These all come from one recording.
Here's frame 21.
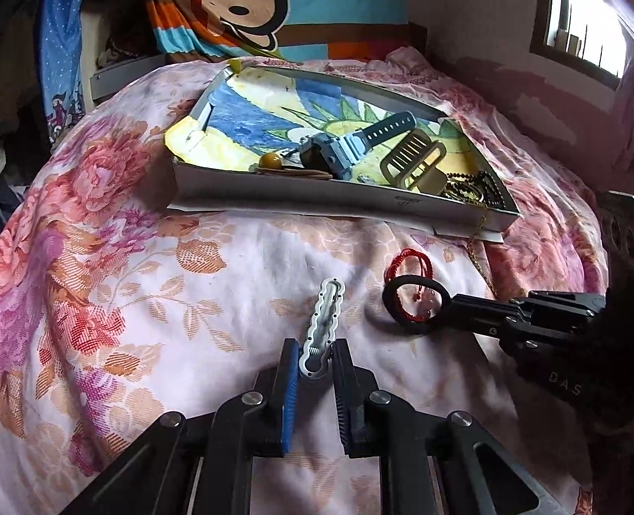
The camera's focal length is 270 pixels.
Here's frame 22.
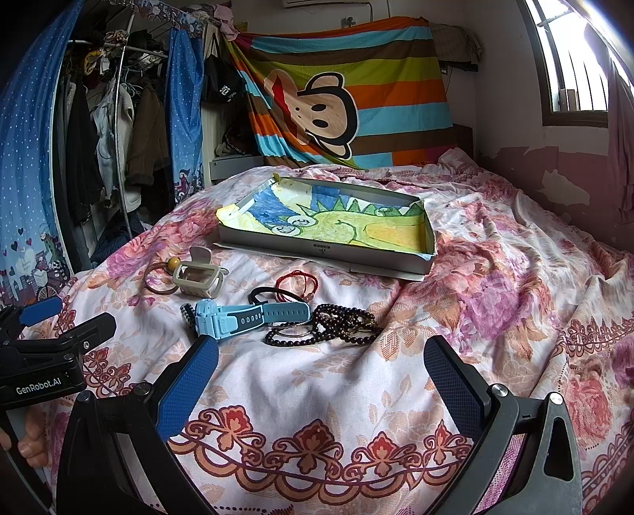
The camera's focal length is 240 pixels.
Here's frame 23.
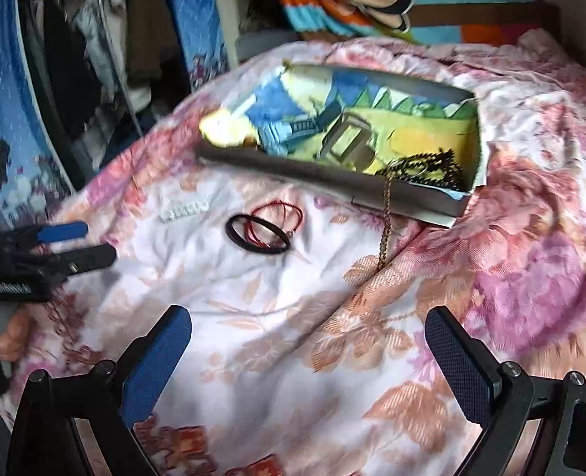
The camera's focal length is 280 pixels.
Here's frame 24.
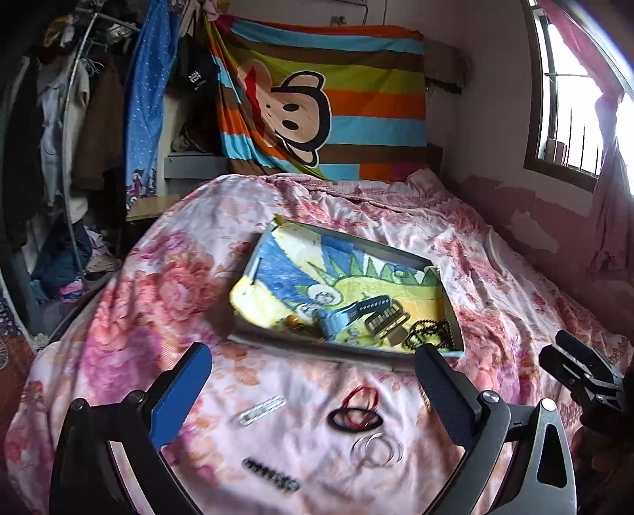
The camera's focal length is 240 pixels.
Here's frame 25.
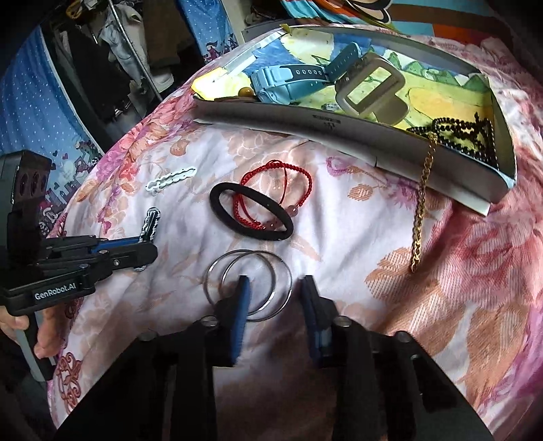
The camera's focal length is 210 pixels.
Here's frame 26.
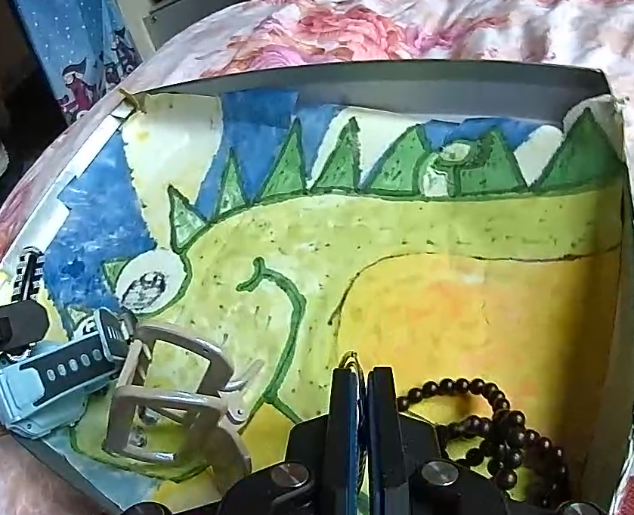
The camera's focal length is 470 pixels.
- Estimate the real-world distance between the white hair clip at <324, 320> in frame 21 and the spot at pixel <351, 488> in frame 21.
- Best guess: 8.2 centimetres.
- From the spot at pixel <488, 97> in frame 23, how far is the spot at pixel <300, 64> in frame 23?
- My estimate is 45.5 centimetres.
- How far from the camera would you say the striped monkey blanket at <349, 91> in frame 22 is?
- Maybe 135.3 centimetres.
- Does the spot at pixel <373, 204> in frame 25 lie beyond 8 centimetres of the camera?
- Yes.
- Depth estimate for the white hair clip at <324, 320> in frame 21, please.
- I'd say 12.4 centimetres.
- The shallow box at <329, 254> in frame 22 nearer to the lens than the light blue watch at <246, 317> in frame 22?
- No.
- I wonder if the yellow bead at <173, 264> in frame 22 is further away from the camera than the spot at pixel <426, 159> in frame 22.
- No.
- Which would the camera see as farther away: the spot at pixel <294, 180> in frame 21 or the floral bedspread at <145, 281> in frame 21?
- The spot at pixel <294, 180> in frame 21 sits farther back.
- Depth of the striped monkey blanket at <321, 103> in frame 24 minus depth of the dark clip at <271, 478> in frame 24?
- I'd say 111.4 centimetres.
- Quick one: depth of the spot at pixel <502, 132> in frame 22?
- 108.5 centimetres or so.
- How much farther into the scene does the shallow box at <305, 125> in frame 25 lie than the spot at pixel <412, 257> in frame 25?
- Just about 4.8 centimetres.
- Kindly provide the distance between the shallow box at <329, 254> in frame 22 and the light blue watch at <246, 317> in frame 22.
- Around 16.9 centimetres.
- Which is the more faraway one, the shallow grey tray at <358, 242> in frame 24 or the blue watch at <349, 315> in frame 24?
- Looks like the shallow grey tray.
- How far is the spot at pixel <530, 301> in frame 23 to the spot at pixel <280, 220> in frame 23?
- About 23.4 centimetres, straight-line.
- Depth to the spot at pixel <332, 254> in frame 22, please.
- About 34.6 centimetres.
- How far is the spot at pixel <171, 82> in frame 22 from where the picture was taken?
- Depth: 78.3 centimetres.
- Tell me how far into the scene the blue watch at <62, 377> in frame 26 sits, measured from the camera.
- 16.9 centimetres.
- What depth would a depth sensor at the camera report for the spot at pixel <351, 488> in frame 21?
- Around 8.4 centimetres.
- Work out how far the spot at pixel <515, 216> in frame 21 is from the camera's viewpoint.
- I'd estimate 22.5 centimetres.
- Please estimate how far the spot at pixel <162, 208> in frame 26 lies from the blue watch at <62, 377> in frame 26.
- Around 14.1 centimetres, point to point.
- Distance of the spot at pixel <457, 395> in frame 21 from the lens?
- 11.9 centimetres.
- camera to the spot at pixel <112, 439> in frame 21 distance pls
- Close to 6.2 centimetres.
